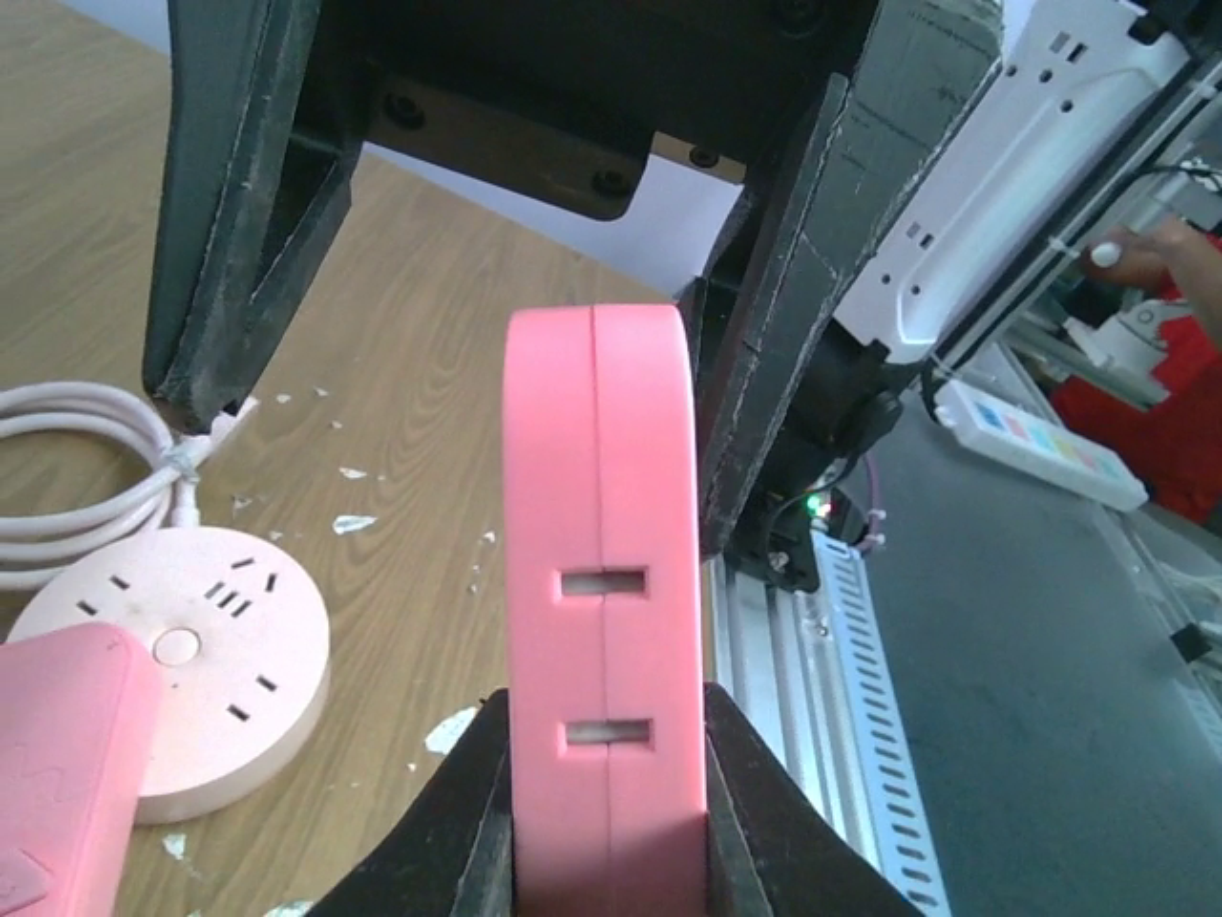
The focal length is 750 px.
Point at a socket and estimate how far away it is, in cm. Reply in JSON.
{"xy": [226, 612], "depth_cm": 26.9}
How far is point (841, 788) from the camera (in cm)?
39.6
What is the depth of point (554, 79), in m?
0.129
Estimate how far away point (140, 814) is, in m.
0.237
